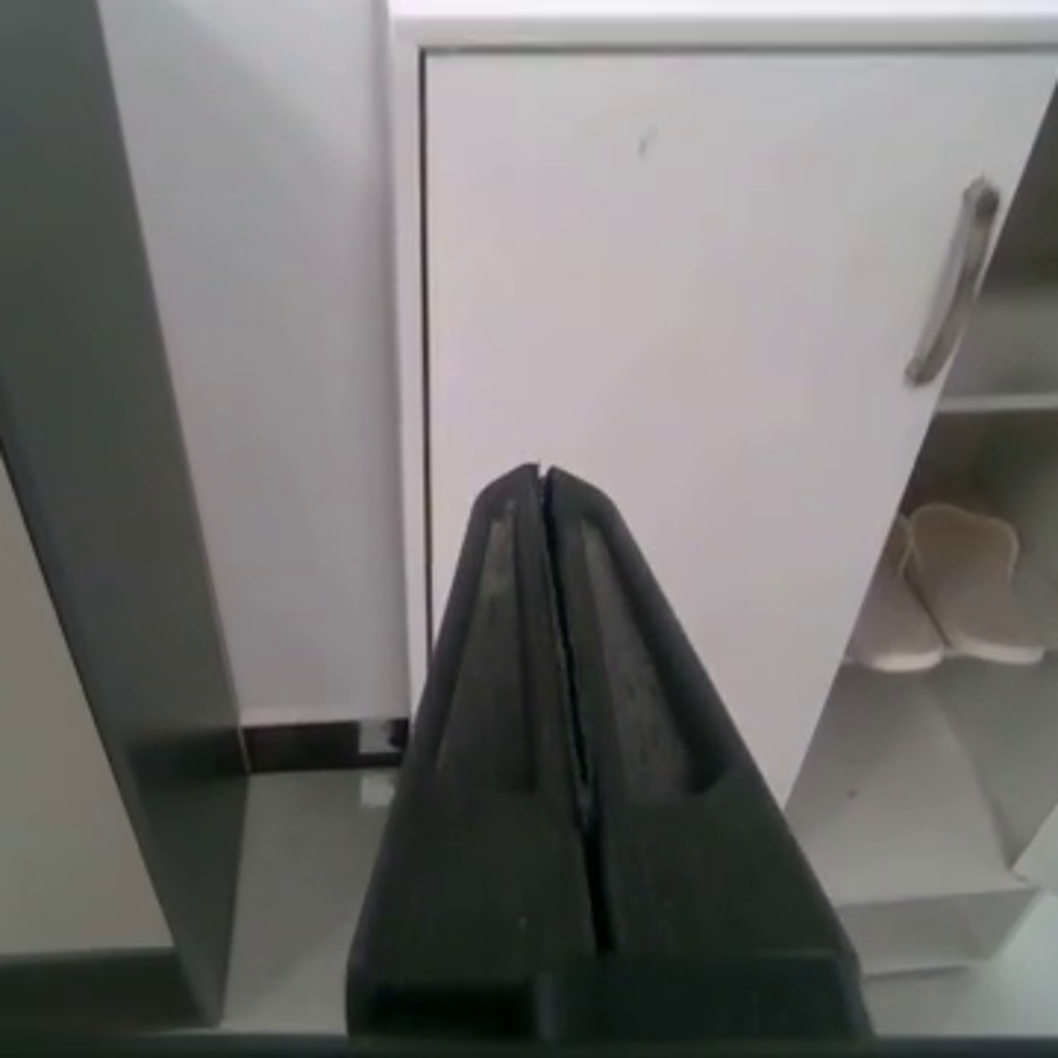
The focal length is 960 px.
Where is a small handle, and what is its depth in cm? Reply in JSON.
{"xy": [968, 260], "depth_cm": 35.2}
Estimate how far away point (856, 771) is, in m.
0.738
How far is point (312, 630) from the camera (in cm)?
79.3
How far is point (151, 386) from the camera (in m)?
0.592
